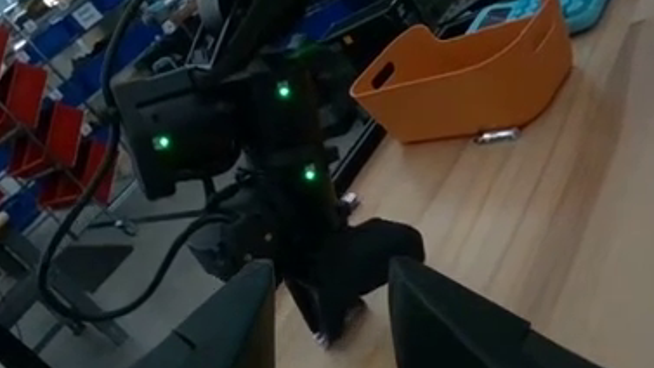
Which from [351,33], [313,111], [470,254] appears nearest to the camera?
[313,111]

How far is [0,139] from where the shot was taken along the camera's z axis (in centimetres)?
339.9

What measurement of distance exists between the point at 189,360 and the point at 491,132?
0.51 m

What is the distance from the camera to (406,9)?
254.2 cm

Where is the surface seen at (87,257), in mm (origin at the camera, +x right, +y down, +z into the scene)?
(-1635, 502, 3681)

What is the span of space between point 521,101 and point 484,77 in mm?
41

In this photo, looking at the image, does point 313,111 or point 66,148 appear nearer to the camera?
point 313,111

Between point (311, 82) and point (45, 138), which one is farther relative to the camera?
point (45, 138)

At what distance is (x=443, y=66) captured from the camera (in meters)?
0.67

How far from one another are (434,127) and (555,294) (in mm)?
259

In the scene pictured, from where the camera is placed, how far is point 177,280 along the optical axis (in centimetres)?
280.4

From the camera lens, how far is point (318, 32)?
3.06 meters

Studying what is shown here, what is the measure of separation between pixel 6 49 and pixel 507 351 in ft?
12.67

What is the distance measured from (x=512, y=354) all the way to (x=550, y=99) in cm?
50.6

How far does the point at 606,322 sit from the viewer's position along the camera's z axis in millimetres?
324

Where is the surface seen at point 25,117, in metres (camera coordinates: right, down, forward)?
(-1.859, -0.412, 3.290)

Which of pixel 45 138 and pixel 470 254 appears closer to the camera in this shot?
pixel 470 254

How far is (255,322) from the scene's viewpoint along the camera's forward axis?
7.9cm

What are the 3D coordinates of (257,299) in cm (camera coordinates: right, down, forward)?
(-1.1, 1.8, 8.6)

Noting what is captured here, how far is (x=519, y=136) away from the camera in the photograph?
0.52 metres

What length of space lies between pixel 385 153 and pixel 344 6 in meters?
2.65

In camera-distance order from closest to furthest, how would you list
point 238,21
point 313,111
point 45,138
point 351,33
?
1. point 238,21
2. point 313,111
3. point 351,33
4. point 45,138

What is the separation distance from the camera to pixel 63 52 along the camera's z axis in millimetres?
4272
